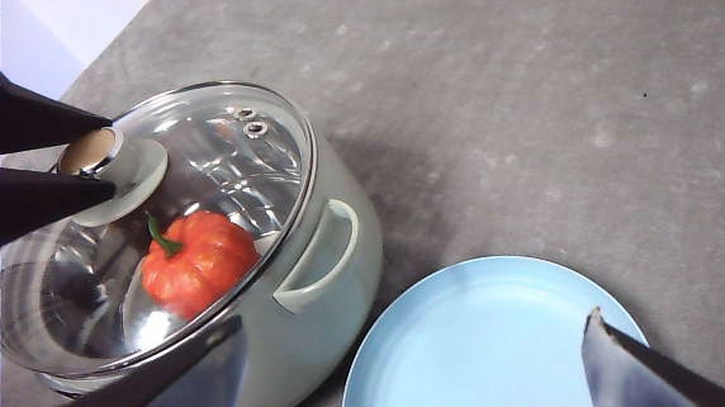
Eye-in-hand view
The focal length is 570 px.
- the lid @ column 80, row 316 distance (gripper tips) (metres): 0.369
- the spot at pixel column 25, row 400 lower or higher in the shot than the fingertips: lower
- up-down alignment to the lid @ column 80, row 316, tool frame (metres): down 0.140
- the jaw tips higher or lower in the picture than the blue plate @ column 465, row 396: higher
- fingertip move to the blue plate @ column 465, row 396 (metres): right 0.034, down 0.176, forward 0.199
